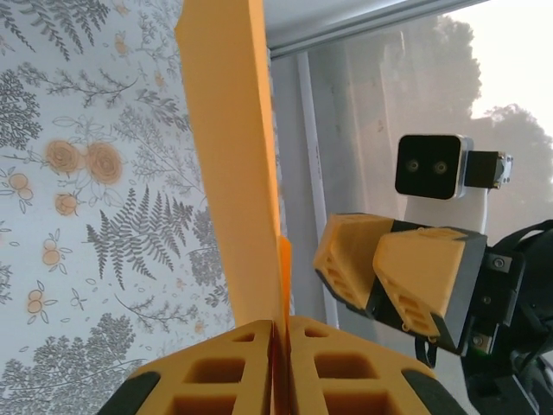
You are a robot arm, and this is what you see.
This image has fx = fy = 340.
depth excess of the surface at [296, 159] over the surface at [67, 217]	21.1in
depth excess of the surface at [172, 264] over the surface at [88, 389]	4.4in
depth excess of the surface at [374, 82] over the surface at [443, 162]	22.1in
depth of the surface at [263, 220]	3.6in
